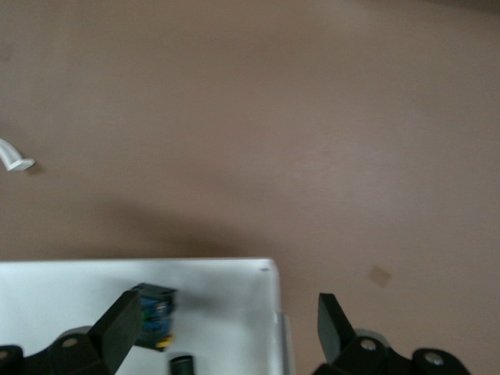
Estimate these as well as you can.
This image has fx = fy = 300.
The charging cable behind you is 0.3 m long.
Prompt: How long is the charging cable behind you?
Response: It is 0.3 m long.

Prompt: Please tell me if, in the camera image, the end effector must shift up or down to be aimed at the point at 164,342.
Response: Down.

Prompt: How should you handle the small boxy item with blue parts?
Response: Grip it gently by its sides.

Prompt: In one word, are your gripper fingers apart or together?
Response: Apart

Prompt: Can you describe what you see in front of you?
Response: I see a plain brown surface with a white container at the lower left, holding a small dark boxy item with blue and yellow parts and a black round-topped item. A curved white object pokes in at the left edge. My two black gripper fingers are visible at the bottom.

